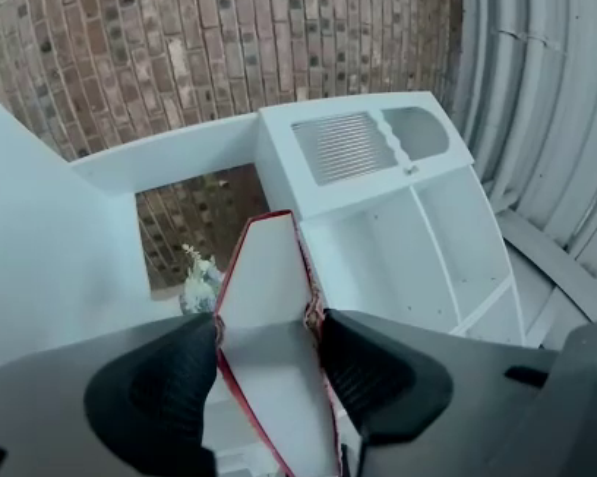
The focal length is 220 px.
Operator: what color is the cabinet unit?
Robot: white
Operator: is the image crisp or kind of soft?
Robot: It is a bit soft and blurry, with a wide-angle distorted look.
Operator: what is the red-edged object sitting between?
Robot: It is between the two dark gripper fingers.
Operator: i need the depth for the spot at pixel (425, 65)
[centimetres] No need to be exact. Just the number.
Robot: 91
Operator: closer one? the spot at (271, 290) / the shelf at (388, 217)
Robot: spot at (271, 290)
